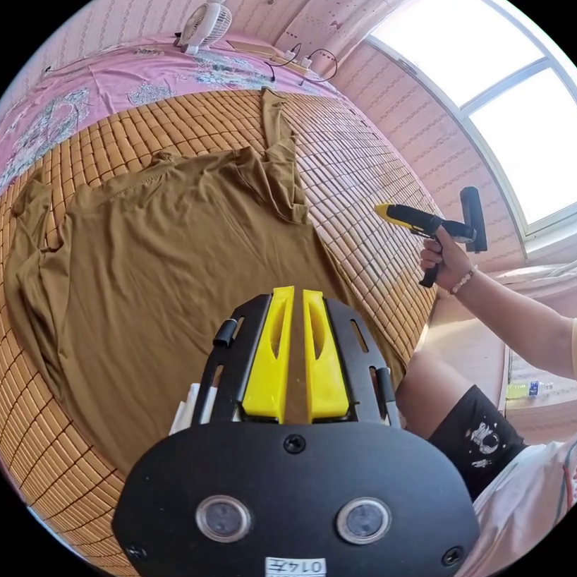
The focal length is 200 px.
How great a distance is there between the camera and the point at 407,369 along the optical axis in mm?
412

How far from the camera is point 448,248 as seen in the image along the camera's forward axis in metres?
0.268

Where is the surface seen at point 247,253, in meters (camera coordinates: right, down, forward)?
(-0.064, -0.054, 0.302)

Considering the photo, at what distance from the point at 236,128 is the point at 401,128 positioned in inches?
57.18

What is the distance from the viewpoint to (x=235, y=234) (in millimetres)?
301

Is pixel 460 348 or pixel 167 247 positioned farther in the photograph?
pixel 460 348

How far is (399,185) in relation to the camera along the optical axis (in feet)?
2.138

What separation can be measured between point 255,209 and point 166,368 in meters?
0.279

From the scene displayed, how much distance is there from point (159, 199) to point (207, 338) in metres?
0.227

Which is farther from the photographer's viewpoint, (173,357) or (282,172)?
(282,172)

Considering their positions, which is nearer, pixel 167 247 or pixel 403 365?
pixel 167 247

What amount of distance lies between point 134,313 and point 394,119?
186.3 centimetres

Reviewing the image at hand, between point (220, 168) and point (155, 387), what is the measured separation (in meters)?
0.363

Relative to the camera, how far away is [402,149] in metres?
1.156

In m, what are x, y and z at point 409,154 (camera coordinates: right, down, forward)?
(0.922, -1.047, 1.145)

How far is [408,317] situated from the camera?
453mm

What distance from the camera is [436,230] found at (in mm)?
269

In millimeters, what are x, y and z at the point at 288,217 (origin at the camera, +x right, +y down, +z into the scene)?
(-2, -129, 349)

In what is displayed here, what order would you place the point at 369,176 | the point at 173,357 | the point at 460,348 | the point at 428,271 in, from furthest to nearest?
the point at 460,348
the point at 369,176
the point at 428,271
the point at 173,357

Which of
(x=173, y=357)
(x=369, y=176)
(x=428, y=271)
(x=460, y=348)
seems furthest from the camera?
(x=460, y=348)

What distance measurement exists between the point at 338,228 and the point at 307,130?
365mm

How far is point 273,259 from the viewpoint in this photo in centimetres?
31.9

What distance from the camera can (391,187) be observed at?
2.004ft
